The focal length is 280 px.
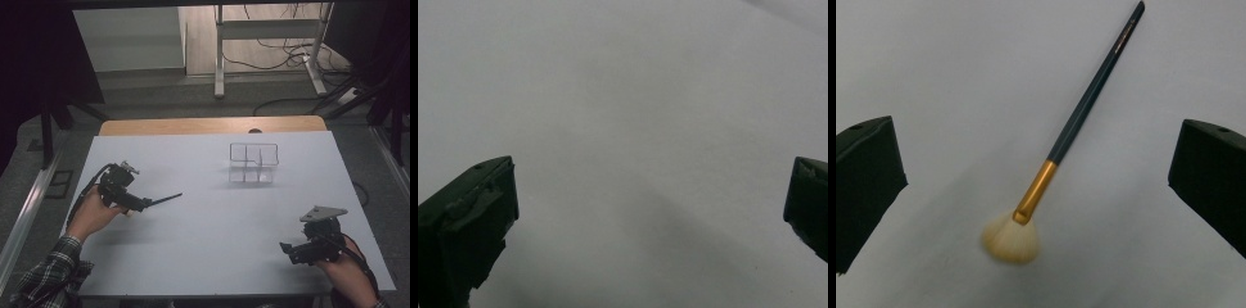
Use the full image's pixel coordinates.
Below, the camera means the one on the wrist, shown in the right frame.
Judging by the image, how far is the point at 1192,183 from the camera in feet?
0.287

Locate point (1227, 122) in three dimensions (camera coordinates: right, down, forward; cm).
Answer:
(10.3, -1.7, 16.2)

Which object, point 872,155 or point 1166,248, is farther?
point 1166,248

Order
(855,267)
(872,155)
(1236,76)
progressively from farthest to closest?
1. (1236,76)
2. (855,267)
3. (872,155)

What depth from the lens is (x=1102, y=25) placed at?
0.164 meters

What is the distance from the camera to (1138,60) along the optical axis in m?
0.163

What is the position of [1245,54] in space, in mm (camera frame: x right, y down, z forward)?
(117, -57, 168)

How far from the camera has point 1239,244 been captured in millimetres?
74

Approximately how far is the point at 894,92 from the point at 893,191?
91 millimetres

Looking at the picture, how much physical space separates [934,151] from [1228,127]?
0.536ft

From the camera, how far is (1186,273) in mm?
148

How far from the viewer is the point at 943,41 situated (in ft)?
0.513

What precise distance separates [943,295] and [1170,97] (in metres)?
0.163

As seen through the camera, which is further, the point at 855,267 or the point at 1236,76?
the point at 1236,76

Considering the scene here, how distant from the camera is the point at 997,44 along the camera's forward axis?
0.158 meters

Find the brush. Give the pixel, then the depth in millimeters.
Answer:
(1050, 159), 148 millimeters

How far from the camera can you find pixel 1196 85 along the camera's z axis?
164 millimetres

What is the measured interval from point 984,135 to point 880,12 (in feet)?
0.318
